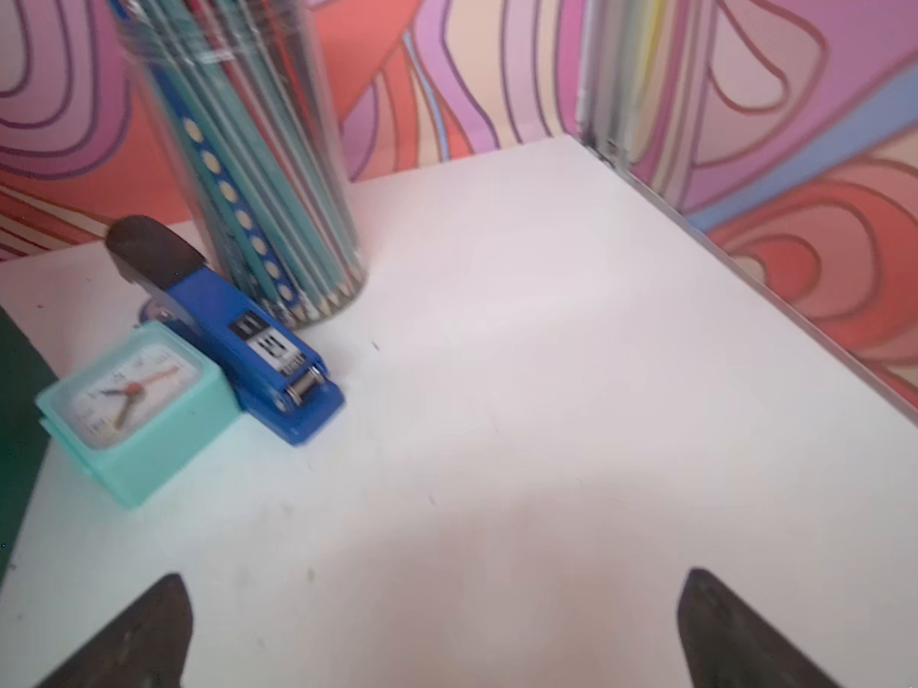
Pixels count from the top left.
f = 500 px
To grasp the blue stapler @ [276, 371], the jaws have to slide left.
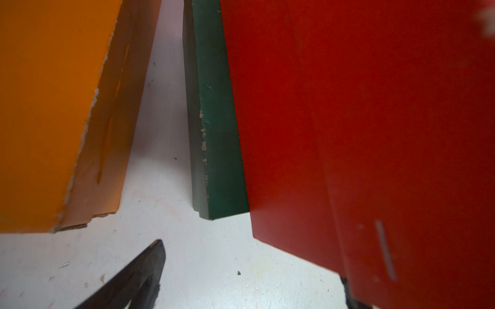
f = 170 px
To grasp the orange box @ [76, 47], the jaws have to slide left.
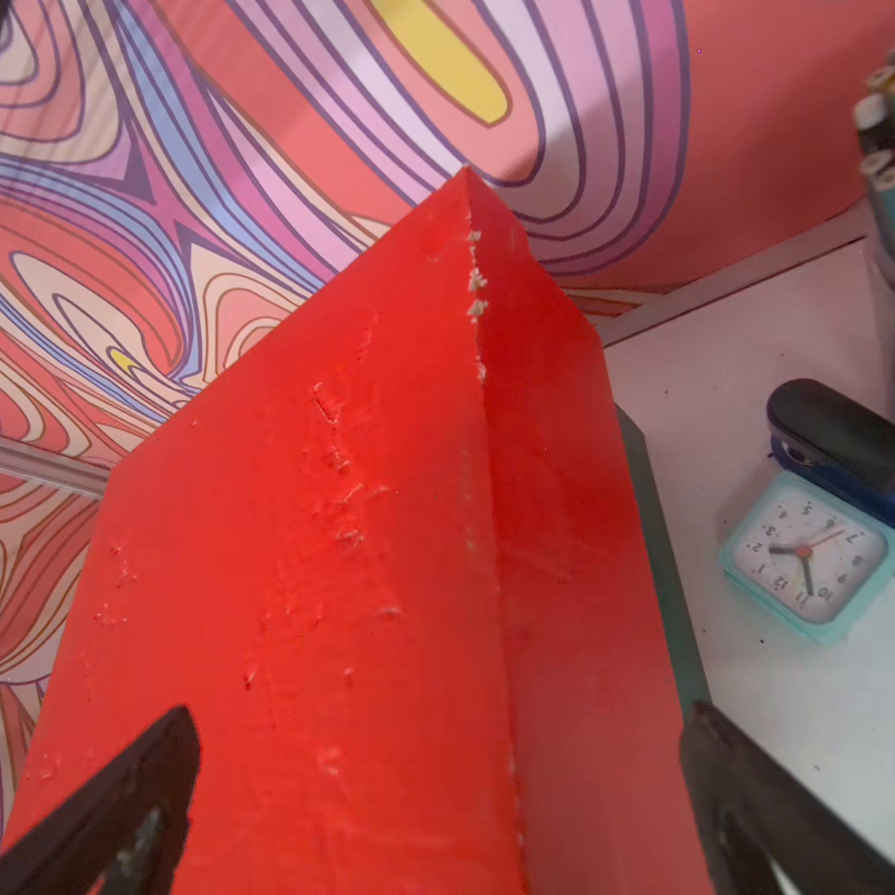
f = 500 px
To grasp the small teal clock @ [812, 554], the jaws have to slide right.
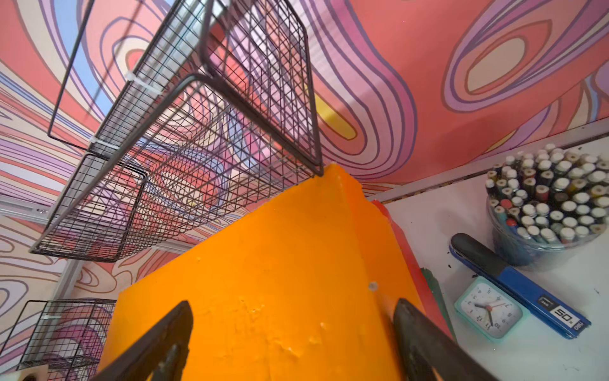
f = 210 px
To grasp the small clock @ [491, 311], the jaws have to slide right.
